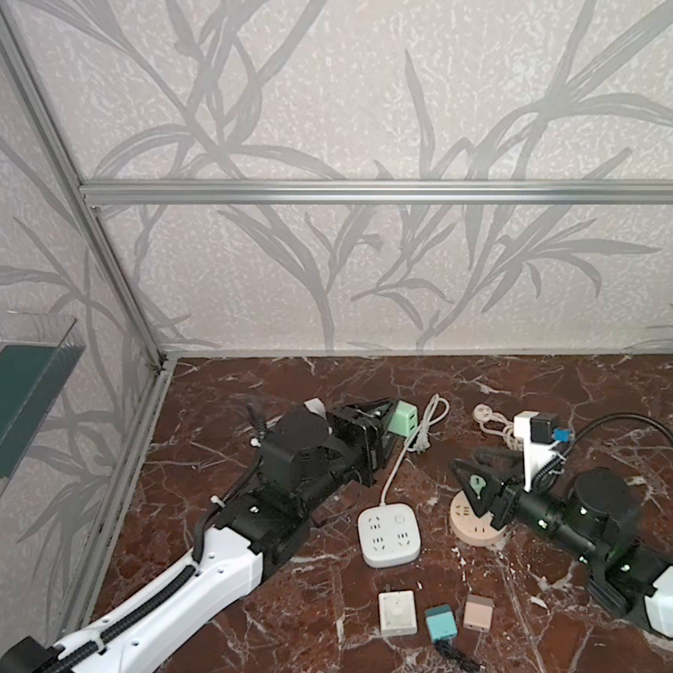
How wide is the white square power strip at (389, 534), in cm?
10.1
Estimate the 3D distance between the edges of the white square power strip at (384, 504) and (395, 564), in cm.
10.3
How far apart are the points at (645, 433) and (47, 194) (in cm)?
115.1
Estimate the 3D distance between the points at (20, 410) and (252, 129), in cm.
55.8
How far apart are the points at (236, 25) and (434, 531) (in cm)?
83.2
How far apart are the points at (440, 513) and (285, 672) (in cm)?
35.8
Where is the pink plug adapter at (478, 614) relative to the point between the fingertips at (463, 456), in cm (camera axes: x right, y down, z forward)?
3.6, 25.4, 10.9
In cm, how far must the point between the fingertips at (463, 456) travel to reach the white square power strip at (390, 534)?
25.5
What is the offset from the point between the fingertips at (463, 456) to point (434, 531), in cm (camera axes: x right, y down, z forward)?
-2.5, 15.0, 21.6
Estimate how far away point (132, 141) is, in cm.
91.7
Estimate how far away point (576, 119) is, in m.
0.900
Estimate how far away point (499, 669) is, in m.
0.827
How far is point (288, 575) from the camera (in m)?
0.922
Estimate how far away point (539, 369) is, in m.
1.225
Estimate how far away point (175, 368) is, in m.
1.229
